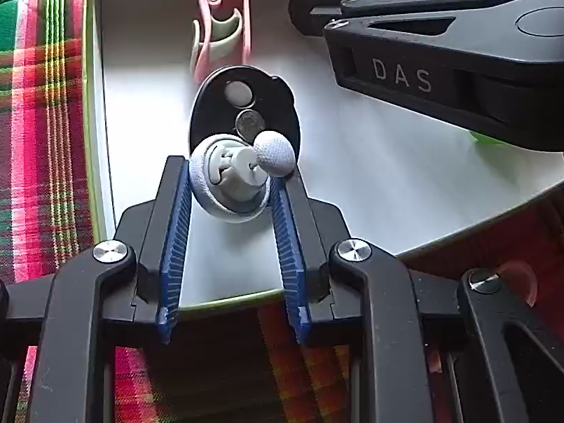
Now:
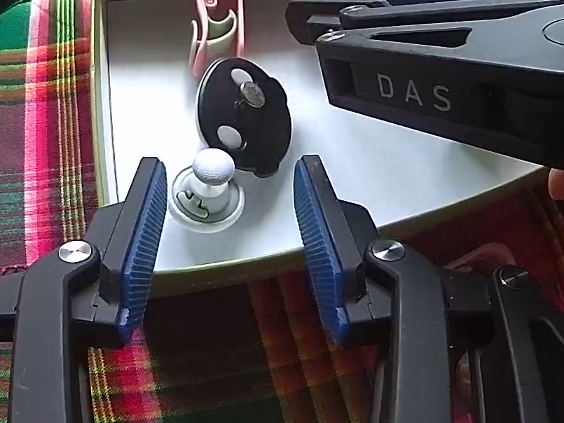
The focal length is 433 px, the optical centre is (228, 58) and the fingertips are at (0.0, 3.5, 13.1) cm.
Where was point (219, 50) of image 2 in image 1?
[223, 53]
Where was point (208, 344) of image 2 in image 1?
[214, 375]
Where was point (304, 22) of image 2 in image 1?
[307, 14]
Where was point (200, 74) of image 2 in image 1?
[201, 79]
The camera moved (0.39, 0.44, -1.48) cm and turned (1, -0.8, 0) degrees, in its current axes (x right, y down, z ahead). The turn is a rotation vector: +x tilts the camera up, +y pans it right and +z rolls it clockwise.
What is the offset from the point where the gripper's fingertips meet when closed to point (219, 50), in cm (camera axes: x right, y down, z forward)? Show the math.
In image 1: (223, 53)
Lens distortion: small
Without the rotation = (223, 53) rotated by (-1, 0.8, 0) degrees = (229, 61)
Shift in y = 61 - 50 = 11 px
Pixels from centre = 61 - 58 = 3 px
Depth = (focal length · move down - pixels from centre · move ahead) / shift = (433 · 0.44 - 3 · (-1.48)) / 11 = (190.52 - (-4.44)) / 11 = 194.96 / 11 = 17.7 cm
Right of the camera = (x - centre x) · depth / focal length = (219 - 228) · 17.7 / 433 = -0.4 cm
Down from the camera = (y - centre y) · depth / focal length = (50 - 58) · 17.7 / 433 = -0.3 cm
Offset = (right, down, depth) - fingertips = (-0.4, -0.3, 17.7) - (0.0, 3.5, 13.1) = (-0.4, -3.8, 4.6) cm
Is that point where the fingertips would close? no
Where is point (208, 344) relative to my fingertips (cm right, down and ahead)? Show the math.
In image 1: (214, 375)
Lens distortion: too large to triangulate
Estimated depth ≈ 11.7 cm
Right of the camera ≈ -0.7 cm
Down from the camera ≈ 9.2 cm
Offset = (right, down, depth) - fingertips = (-0.7, 9.2, 11.7) - (0.0, 3.5, 13.1) = (-0.7, 5.7, -1.4) cm
Is that point where the fingertips would close? no
